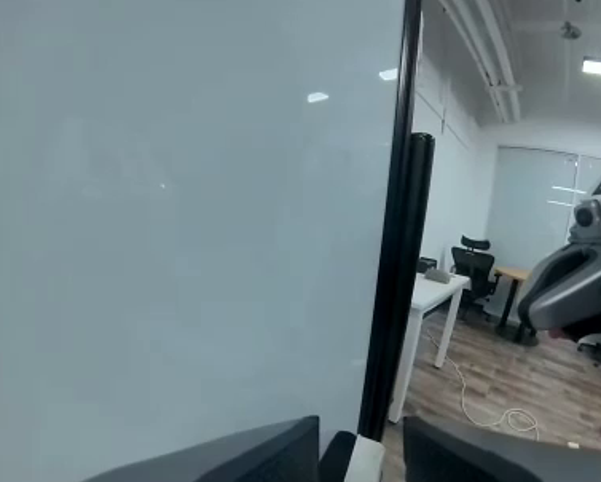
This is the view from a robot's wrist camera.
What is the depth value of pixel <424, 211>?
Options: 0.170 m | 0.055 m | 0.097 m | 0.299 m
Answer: 0.170 m
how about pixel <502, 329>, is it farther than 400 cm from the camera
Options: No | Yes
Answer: No
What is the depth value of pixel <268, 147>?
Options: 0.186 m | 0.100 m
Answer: 0.100 m
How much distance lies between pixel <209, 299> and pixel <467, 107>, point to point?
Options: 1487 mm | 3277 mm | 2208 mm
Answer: 3277 mm
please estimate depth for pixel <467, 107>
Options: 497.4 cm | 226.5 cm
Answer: 226.5 cm
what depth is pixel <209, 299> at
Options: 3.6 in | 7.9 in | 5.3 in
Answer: 3.6 in
